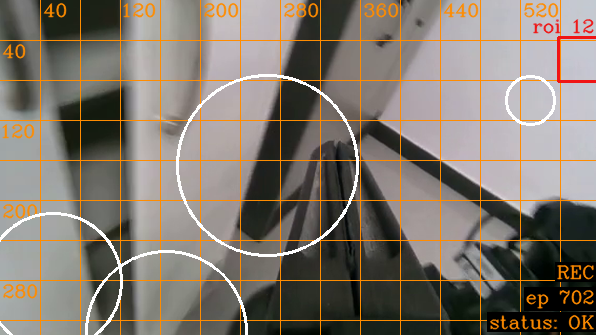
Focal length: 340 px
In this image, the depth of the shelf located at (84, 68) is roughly 22.8 cm.
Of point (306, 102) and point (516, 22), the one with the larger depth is point (516, 22).
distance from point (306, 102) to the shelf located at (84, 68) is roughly 43.1 cm
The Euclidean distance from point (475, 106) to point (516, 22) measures 27.2 cm.
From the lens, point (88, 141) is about 25.8 cm away.
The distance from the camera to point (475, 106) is 112.6 cm.
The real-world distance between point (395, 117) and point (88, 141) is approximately 116.5 cm.
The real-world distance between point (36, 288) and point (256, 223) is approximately 65.9 cm.
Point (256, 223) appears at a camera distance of 92.9 cm.
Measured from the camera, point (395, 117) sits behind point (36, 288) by 100.7 cm.
